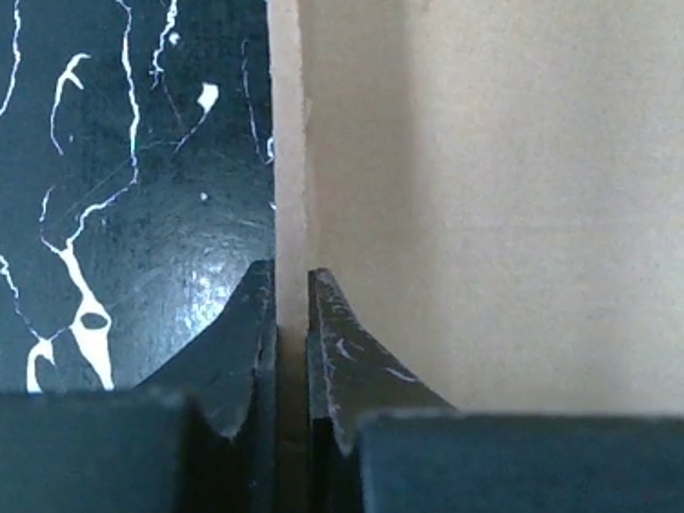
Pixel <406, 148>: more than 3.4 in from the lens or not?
yes
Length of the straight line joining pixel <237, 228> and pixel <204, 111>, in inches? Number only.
1.2
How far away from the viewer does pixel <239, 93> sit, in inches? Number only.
7.1
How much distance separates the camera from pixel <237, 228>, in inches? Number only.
7.1
